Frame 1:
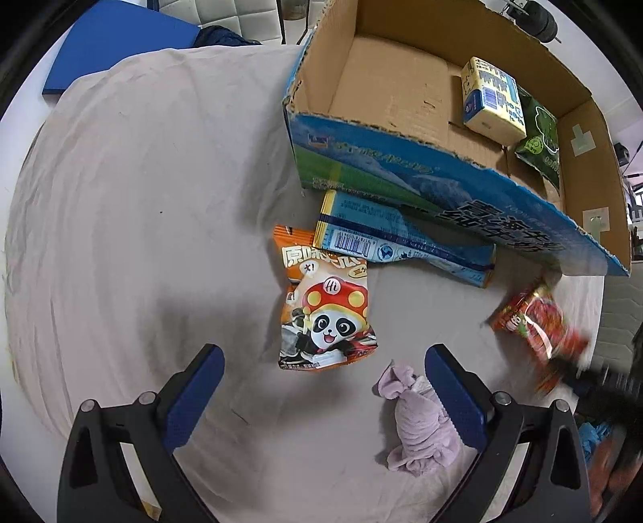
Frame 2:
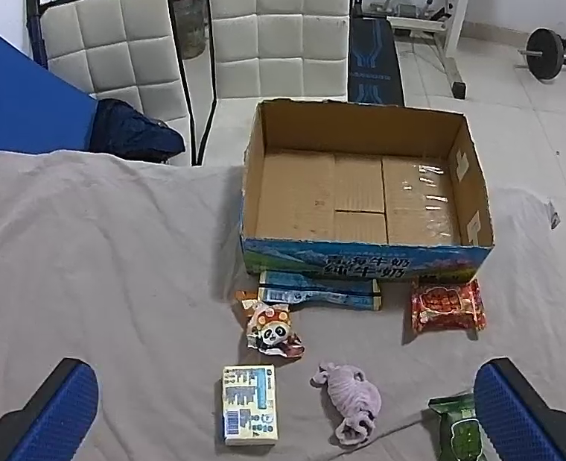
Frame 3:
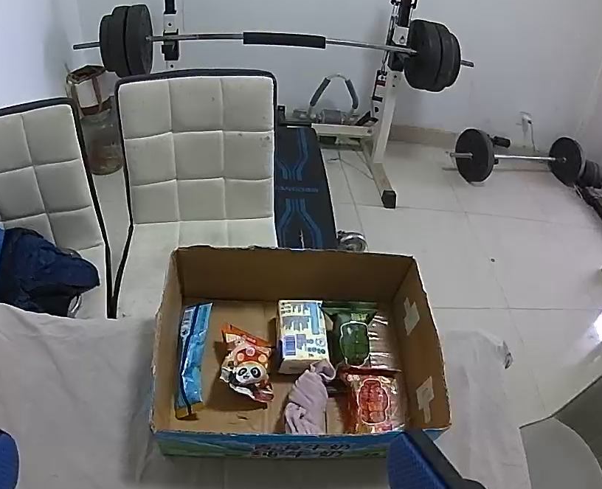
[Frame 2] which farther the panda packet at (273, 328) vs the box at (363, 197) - The box
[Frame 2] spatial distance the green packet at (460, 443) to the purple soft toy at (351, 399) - 14.4cm
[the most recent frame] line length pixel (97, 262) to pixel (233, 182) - 41.3cm
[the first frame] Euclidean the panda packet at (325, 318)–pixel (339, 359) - 3.4cm
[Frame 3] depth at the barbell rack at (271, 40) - 169.9cm
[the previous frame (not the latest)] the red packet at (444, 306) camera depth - 58.4cm
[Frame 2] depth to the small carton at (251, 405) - 50.3cm
